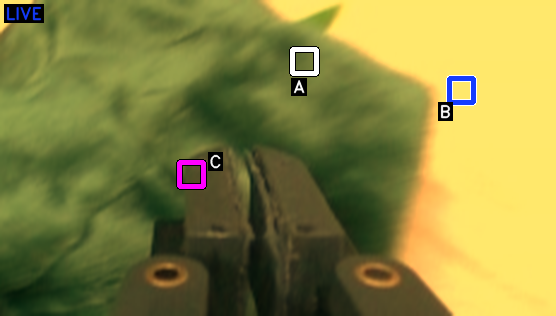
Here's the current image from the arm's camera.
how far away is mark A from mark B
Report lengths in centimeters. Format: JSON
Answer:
{"answer_cm": 9}
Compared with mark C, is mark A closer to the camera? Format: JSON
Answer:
{"answer": false}
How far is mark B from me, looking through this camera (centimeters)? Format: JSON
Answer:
{"answer_cm": 19}
